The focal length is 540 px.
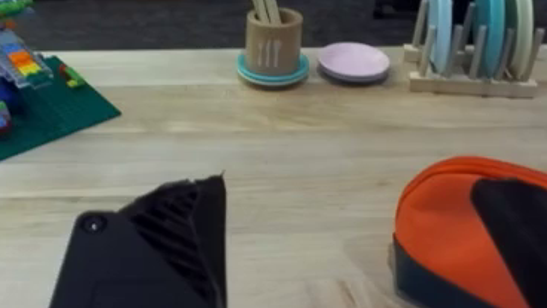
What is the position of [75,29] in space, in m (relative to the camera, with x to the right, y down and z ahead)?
(-1.008, -0.634, 2.673)

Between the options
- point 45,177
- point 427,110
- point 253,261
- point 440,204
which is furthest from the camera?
point 427,110

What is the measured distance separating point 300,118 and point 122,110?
0.588ft

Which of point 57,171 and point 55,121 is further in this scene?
point 55,121

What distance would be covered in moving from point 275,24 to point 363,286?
12.18 inches

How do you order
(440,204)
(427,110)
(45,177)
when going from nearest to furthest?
1. (440,204)
2. (45,177)
3. (427,110)

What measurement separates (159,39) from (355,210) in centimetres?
233.8

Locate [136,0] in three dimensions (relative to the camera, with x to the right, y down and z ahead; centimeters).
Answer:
(-77.9, -86.7, 300.5)

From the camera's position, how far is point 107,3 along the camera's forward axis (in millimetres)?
2953

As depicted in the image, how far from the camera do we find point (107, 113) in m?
0.53

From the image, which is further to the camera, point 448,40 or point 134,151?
point 448,40

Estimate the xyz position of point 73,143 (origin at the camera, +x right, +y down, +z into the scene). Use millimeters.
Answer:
(-186, -10, 489)

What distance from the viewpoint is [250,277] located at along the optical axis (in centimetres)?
37.5

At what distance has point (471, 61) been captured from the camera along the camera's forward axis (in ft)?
1.94

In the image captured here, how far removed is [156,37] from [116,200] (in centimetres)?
231.5

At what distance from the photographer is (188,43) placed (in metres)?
2.57

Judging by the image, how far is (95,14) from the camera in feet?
9.30

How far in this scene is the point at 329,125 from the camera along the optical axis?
1.739ft

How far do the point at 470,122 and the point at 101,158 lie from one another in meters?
0.35

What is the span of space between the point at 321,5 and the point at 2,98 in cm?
265.0

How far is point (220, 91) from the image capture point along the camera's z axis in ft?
1.89

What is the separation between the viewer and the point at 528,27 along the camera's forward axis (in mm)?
532

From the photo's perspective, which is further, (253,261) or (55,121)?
(55,121)
